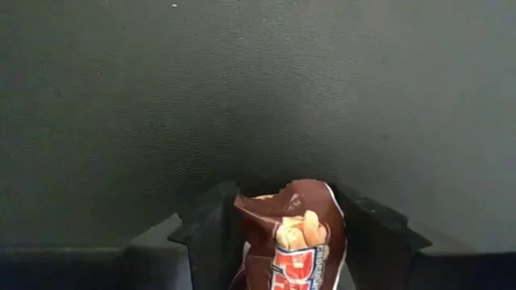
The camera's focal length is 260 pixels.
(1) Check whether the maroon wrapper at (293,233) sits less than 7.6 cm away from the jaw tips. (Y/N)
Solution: Y
